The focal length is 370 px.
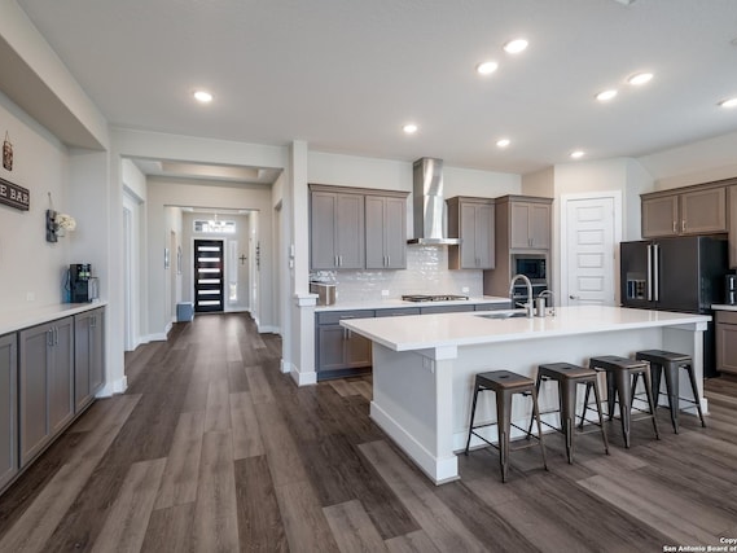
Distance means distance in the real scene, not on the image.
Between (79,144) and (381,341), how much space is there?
3.54m

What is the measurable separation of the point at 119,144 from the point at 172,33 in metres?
2.03

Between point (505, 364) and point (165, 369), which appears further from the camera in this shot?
point (165, 369)

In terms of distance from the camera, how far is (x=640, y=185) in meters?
5.25

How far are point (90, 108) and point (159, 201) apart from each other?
138 inches

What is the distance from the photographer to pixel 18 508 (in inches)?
77.4

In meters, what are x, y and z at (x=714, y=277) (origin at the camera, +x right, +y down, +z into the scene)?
(3.95, 0.01, 4.37)

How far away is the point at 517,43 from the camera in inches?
100

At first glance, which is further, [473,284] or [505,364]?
[473,284]

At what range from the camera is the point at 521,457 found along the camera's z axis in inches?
100

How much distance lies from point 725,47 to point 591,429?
9.57 feet

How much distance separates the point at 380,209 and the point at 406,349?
3078 mm

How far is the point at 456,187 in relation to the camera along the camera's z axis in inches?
226

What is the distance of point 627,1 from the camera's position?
2.14 m

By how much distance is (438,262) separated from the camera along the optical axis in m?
5.63

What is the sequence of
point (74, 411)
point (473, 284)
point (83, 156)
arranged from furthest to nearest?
point (473, 284) → point (83, 156) → point (74, 411)

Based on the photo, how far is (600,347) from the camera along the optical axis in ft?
10.3

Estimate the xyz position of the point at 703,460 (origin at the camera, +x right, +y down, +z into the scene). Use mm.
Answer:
(2190, 1202, 2496)

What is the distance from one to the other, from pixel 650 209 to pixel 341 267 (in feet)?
13.8

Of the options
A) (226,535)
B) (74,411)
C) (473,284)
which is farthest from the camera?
(473,284)

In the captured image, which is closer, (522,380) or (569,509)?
(569,509)

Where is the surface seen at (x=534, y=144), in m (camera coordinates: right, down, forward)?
(2.04, -1.63, 4.67)

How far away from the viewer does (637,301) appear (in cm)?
484
